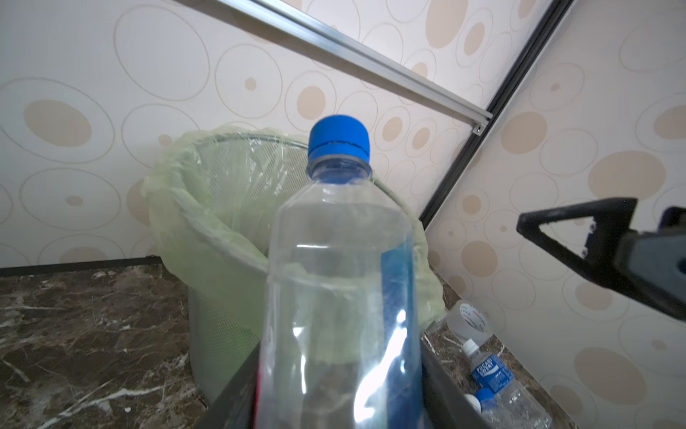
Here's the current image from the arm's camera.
Comparing the spot at (61, 347) and the spot at (555, 216), the more distant object is the spot at (61, 347).
In this photo, of the spot at (243, 157) and the spot at (571, 30), the one closer to the camera is the spot at (243, 157).
The distance between the lens and the spot at (190, 107) is 37.0 centimeters.
From the viewpoint of this photo, the spot at (390, 18) is 42.6 centimeters away.
In camera coordinates, the spot at (59, 138) has a depth of 31.9 centimeters.
A straight line from the spot at (61, 347) to the spot at (190, 107) would be 34.3 centimeters long.
